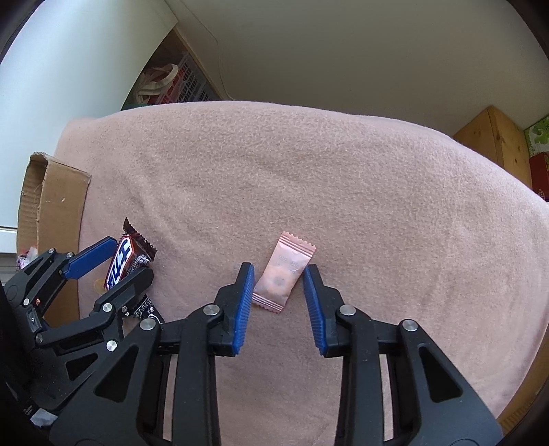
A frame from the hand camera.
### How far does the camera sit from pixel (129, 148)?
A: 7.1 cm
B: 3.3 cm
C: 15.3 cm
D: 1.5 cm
C

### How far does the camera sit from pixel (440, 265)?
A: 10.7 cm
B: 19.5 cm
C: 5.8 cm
A

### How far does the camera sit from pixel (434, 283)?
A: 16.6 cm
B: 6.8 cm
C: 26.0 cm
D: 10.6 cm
D

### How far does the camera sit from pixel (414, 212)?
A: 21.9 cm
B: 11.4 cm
B

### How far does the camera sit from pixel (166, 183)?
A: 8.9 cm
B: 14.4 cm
B

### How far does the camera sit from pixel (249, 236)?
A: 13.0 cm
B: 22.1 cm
A

